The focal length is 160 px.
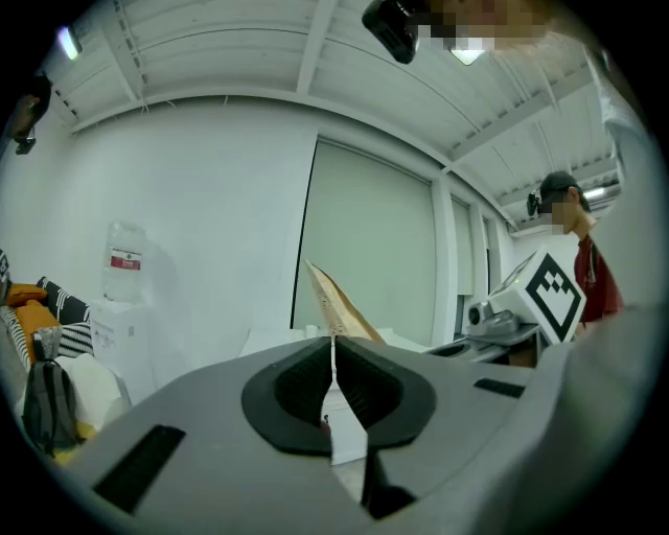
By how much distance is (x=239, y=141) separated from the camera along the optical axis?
925 mm

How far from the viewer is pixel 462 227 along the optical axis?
6.518 feet

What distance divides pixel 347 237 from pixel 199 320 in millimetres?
1202

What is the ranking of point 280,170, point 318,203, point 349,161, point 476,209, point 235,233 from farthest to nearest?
point 476,209 > point 349,161 > point 318,203 > point 280,170 > point 235,233

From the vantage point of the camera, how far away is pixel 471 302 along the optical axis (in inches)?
77.00

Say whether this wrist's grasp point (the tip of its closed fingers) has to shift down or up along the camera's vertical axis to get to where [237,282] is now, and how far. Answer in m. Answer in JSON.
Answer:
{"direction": "down", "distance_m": 0.047}

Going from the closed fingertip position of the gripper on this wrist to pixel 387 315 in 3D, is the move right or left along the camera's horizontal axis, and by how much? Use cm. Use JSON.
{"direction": "right", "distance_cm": 47.2}

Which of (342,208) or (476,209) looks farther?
(476,209)

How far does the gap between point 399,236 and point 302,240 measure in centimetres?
95.4

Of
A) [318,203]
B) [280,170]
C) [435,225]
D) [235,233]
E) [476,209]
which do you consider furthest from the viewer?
[476,209]

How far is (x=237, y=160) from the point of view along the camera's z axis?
913 millimetres

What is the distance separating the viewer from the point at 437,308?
5.096ft

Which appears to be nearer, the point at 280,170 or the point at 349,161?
the point at 280,170

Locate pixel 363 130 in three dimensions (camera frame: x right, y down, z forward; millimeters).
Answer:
(305, -1410, 1319)

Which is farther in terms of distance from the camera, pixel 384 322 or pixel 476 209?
pixel 476 209

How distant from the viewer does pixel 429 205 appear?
5.694 ft

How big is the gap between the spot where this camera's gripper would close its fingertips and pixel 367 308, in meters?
1.24

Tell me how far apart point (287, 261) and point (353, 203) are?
0.80 metres

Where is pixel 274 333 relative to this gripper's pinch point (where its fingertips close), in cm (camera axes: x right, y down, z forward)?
(-36.3, 35.4, 75.5)

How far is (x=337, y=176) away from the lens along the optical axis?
1320 millimetres

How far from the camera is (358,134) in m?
1.27

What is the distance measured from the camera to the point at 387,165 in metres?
1.56

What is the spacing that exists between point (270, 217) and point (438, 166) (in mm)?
2170

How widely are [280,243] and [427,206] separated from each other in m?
1.77

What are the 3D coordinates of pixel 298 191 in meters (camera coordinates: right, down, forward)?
(-0.251, -0.527, 1.043)

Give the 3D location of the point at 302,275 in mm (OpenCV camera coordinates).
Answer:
(-226, 69, 1126)

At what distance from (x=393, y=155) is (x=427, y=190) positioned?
0.68 m
